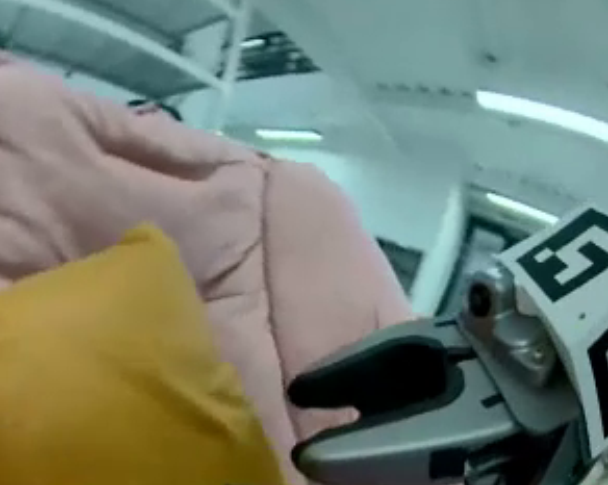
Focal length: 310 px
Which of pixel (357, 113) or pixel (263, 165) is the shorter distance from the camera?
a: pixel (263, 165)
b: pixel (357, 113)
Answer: a
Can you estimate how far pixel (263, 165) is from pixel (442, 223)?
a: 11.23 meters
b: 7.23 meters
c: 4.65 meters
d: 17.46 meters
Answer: c
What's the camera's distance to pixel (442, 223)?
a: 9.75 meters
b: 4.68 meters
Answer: b
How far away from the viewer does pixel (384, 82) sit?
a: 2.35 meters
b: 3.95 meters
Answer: b
